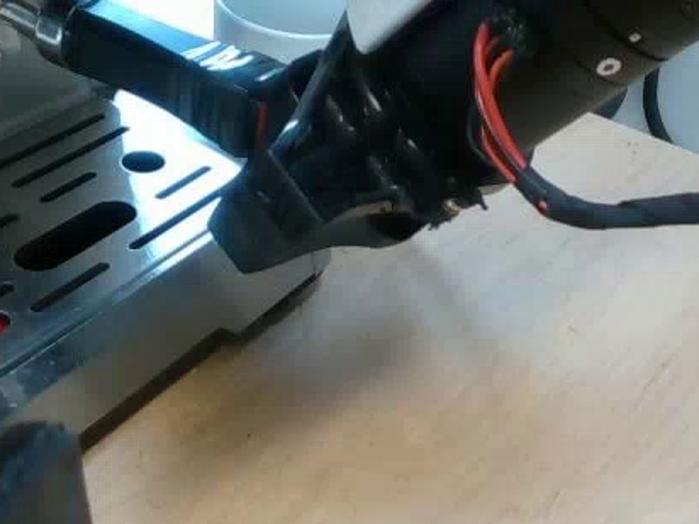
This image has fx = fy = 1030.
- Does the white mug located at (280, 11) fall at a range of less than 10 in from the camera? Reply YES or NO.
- NO
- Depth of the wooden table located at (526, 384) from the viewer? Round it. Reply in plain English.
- Close to 18 in.
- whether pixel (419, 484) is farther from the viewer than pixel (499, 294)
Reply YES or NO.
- NO
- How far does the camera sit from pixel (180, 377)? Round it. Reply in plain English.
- About 17 in from the camera.
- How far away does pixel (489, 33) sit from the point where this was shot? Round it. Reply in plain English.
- About 10 in from the camera.
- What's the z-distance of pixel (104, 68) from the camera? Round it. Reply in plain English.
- Close to 13 in.
